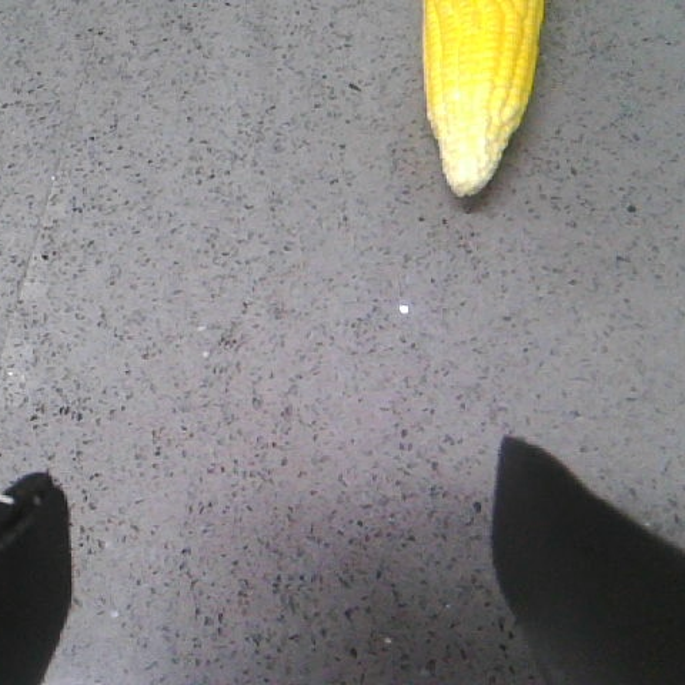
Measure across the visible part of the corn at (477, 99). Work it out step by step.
Actual size ≈ 4.0 cm
Edges: (425, 99), (530, 99)
Size in pixels = 530 − 425 = 105 px
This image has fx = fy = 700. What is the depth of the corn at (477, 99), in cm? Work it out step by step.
Depth = focal length × actual size ÷ size in pixels = 700 × 4.0 ÷ 105 = 26.7 cm
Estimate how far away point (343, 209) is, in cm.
29.0
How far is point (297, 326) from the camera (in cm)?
26.7
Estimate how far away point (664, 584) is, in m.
0.076
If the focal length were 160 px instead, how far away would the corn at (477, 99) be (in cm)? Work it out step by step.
Depth = focal length × actual size ÷ size in pixels = 160 × 4.0 ÷ 105 = 6.1 cm
